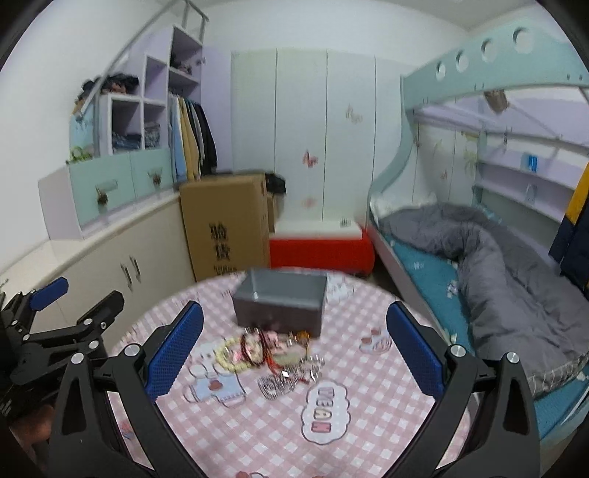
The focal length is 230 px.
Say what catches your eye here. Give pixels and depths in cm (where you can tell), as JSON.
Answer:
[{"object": "grey duvet", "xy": [497, 257]}, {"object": "red chest", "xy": [320, 246], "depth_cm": 158.1}, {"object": "tall cardboard box", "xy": [225, 228], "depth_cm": 118.1}, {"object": "pink checked cloth", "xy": [368, 441]}, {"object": "grey open box", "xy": [282, 302]}]

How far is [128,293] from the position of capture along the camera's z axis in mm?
730

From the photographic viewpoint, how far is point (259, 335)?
34.6cm

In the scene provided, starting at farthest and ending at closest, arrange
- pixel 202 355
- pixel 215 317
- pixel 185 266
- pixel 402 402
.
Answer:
pixel 185 266
pixel 215 317
pixel 202 355
pixel 402 402

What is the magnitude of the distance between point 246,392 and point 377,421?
17.2 cm

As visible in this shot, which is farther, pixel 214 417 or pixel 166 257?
pixel 166 257

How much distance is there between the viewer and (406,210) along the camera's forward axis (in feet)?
4.993

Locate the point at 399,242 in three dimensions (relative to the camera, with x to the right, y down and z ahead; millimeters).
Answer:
(659, 18, 1312)

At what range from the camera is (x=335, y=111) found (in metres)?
1.526

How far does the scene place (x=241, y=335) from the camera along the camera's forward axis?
0.344m

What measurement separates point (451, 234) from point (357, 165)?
0.935 meters

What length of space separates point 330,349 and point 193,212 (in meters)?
1.072

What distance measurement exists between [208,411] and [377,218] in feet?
5.241

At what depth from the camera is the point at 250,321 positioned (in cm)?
35.2

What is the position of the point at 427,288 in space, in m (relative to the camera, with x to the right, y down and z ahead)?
(0.601, 0.216, 0.881)

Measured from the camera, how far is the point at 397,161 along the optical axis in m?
1.630

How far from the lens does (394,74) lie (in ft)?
4.430

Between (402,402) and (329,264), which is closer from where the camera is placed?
(402,402)
